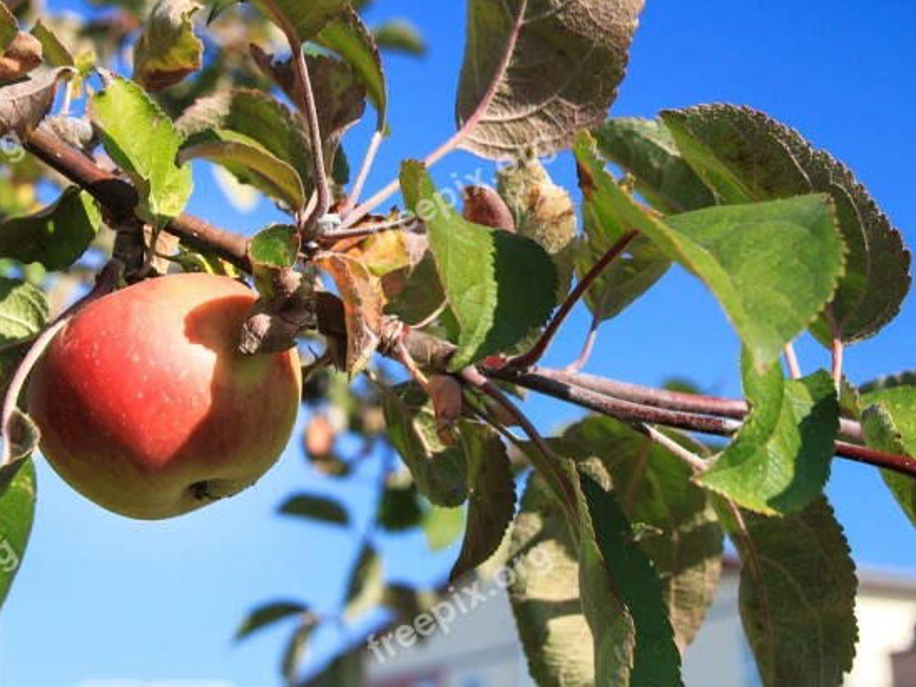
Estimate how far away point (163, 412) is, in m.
0.363
